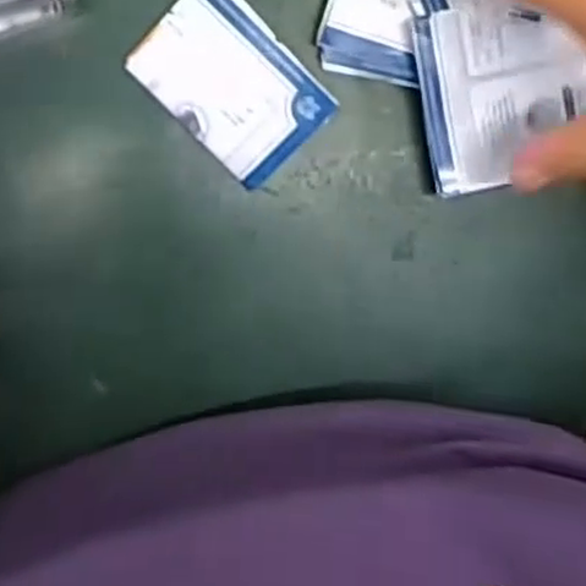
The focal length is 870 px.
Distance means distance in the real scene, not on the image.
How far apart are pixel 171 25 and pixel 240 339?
14.1 centimetres

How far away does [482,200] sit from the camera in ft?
1.261

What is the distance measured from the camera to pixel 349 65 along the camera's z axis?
0.365 meters

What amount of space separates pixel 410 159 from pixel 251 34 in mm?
88

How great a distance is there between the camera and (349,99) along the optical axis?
1.215 ft

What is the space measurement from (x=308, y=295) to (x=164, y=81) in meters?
0.114

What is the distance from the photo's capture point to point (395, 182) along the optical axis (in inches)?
14.94

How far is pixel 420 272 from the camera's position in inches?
15.29

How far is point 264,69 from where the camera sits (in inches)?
13.65

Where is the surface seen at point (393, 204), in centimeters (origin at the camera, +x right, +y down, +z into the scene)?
(4.3, -3.9, 38.1)

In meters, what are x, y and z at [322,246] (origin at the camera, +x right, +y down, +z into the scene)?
(0.013, -0.021, 0.386)

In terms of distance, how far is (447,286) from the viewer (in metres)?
0.392

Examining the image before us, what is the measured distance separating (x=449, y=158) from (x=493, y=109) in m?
0.027

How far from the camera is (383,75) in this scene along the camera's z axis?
0.368m

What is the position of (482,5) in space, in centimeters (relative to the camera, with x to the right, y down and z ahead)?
(7.8, -11.8, 35.2)

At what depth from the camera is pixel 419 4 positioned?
0.352m
